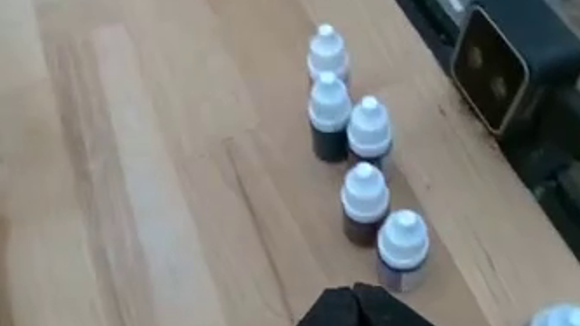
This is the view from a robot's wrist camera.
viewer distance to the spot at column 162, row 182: 10.1 inches
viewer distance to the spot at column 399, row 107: 10.5 inches
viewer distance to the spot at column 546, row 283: 8.4 inches
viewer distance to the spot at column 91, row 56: 12.0 inches
